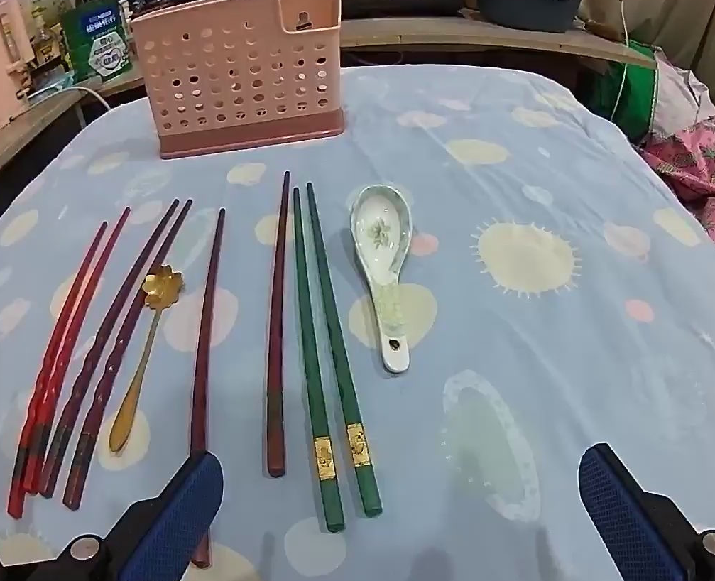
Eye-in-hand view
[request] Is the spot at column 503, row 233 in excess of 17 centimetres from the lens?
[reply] Yes.
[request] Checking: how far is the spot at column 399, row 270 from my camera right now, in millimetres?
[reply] About 248 millimetres.
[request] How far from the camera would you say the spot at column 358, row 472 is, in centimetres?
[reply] About 16.5 centimetres.
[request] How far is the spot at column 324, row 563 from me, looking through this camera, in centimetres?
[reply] About 14.1 centimetres.
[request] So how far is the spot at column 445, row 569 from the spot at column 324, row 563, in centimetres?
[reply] About 4.5 centimetres.
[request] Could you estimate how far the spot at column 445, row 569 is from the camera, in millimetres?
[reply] About 135 millimetres.
